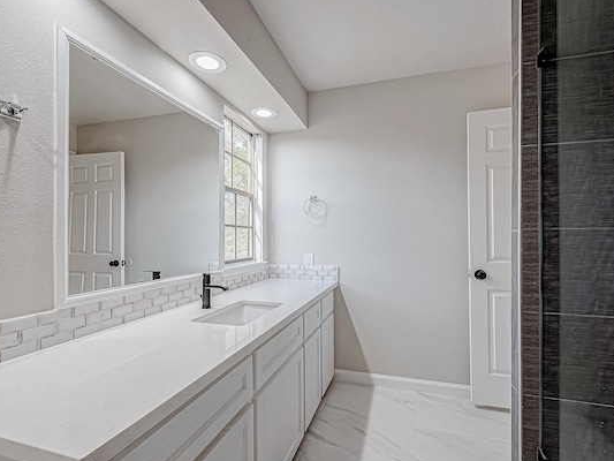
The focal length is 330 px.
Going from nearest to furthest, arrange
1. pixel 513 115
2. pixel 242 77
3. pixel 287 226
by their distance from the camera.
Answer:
pixel 513 115 → pixel 242 77 → pixel 287 226

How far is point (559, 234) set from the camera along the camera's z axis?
1.12m

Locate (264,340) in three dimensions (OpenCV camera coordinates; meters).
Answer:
(-0.18, 0.45, 1.36)

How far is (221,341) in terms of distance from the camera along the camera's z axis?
4.09 feet

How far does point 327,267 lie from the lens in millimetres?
2941

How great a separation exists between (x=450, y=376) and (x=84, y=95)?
2964mm

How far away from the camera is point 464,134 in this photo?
264 cm

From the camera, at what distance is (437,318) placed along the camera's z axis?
8.80 ft

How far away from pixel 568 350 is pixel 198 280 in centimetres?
179

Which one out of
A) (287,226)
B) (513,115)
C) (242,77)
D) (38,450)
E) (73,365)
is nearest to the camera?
(38,450)

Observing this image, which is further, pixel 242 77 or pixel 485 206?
pixel 485 206

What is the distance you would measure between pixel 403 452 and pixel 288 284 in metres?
1.35

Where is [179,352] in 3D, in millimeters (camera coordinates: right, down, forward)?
(-439, 417, 1133)

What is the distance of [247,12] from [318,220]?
65.3 inches

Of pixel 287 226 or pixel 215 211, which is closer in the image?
pixel 215 211

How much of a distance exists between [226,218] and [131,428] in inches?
75.9

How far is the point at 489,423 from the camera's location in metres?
2.30

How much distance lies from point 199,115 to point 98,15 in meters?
0.73

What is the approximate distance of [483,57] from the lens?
2504mm

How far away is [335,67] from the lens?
262 cm

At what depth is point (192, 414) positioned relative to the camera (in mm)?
923

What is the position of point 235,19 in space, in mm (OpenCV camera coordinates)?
(-361, -1059, 1676)

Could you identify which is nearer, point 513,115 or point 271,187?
point 513,115
